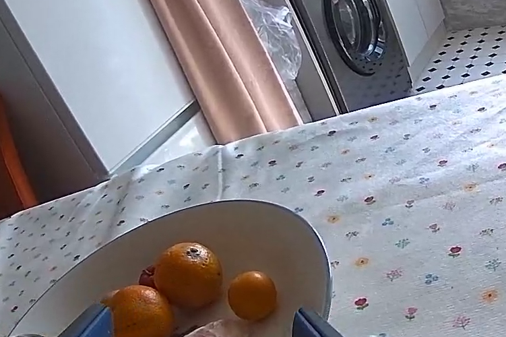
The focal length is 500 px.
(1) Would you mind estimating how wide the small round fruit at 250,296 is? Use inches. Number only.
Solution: 1.0
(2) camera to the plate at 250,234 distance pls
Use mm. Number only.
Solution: 279
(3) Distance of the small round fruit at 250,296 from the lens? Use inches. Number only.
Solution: 9.7
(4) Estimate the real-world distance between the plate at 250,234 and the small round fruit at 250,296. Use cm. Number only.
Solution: 4.3
